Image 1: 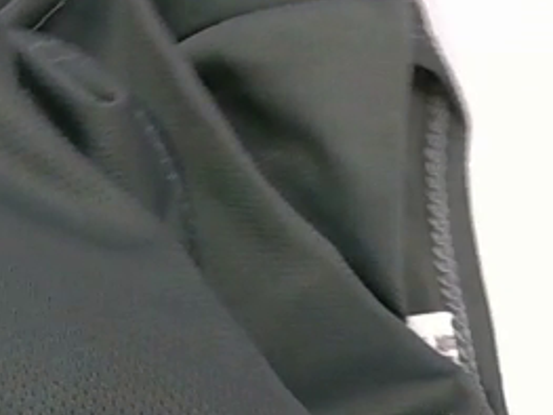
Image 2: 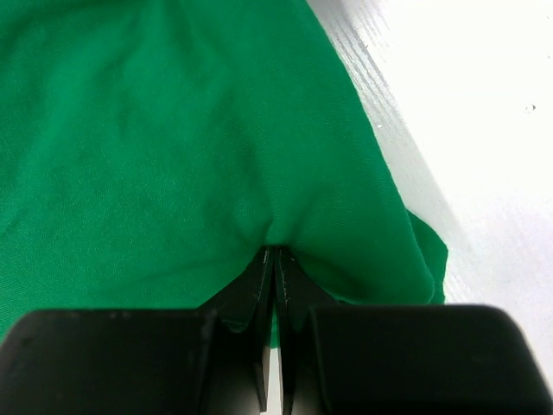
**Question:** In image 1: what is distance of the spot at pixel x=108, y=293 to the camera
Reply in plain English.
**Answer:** Roughly 14.1 centimetres.

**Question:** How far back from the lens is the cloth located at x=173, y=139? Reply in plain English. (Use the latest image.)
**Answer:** 13.5 centimetres.

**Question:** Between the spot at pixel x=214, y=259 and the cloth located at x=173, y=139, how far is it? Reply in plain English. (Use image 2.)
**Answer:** Roughly 5.2 centimetres.

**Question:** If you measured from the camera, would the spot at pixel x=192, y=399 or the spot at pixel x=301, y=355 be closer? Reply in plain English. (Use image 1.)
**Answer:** The spot at pixel x=192, y=399 is closer to the camera.

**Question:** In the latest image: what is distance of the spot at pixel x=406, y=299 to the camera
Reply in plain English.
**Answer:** About 12.4 centimetres.

